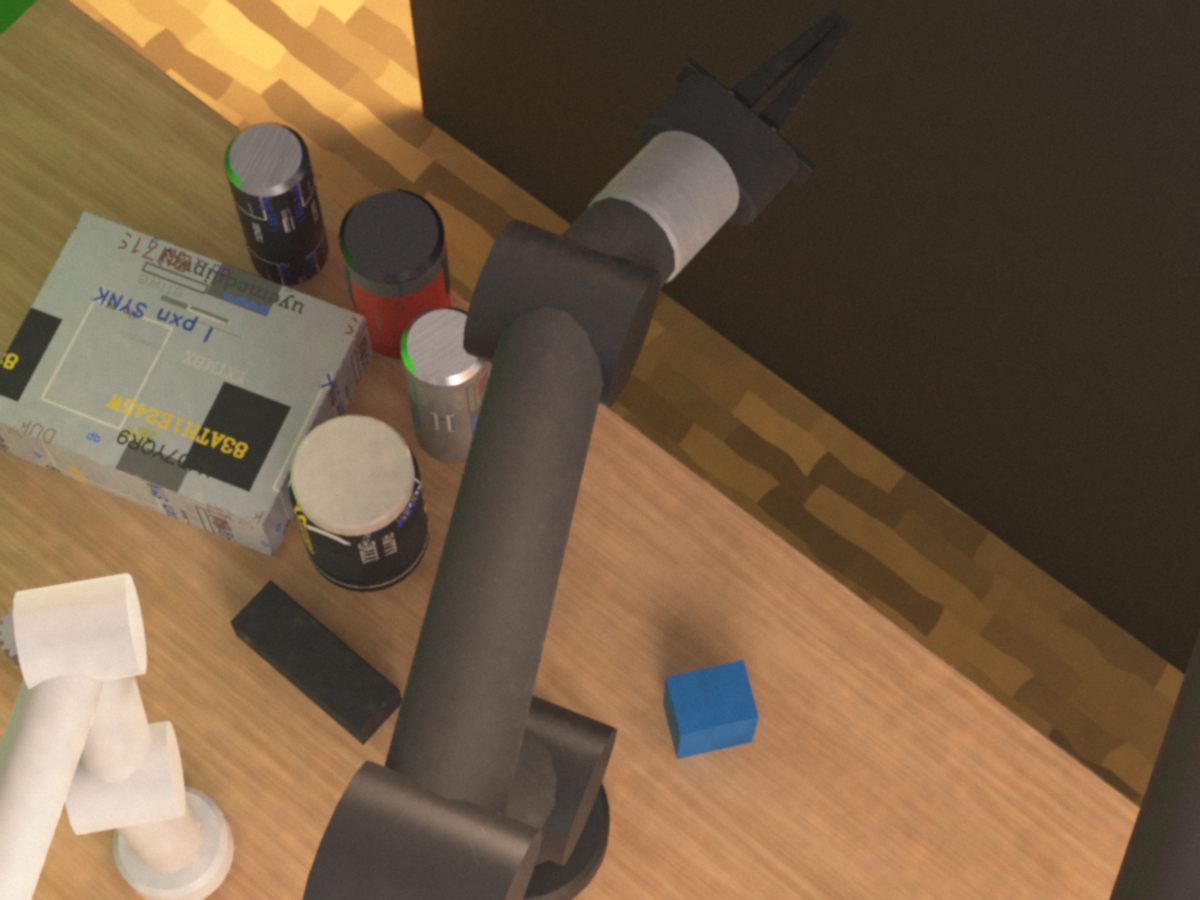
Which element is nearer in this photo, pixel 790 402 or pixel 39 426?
pixel 39 426

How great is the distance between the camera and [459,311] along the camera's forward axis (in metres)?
1.415

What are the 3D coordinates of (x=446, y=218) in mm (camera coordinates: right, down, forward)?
(-154, -232, 2333)

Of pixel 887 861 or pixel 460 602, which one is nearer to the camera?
pixel 460 602

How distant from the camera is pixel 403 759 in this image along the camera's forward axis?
1108 millimetres

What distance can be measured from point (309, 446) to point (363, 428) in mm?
34

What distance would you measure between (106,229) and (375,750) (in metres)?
0.383

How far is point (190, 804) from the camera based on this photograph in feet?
4.590

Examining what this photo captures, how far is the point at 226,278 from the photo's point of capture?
4.934 ft

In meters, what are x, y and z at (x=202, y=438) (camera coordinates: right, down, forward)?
(-0.249, -0.007, 1.462)

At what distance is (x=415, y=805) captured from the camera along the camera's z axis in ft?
3.533

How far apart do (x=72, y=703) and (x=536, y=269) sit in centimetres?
34.4

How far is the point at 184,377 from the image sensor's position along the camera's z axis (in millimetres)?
1478

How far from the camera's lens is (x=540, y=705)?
1.276 metres

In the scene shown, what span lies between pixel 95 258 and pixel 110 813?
1.398 feet

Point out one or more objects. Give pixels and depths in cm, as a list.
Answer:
- can (394, 263): 143.9 cm
- block (710, 709): 140.0 cm

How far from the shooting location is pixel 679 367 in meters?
2.274

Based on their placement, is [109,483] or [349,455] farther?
[109,483]
